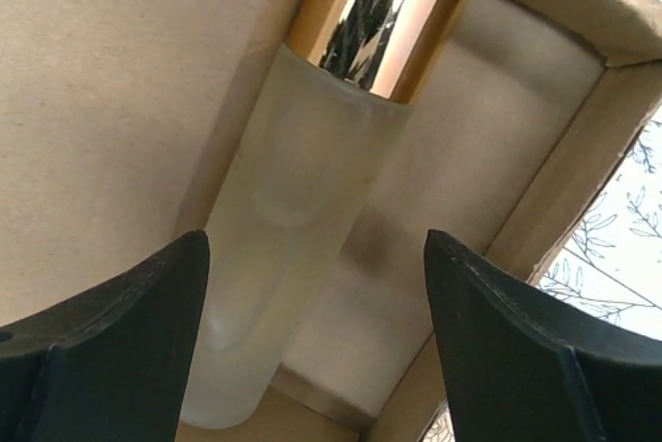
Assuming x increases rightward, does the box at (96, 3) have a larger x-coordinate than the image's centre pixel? no
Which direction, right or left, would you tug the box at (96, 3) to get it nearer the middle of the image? right
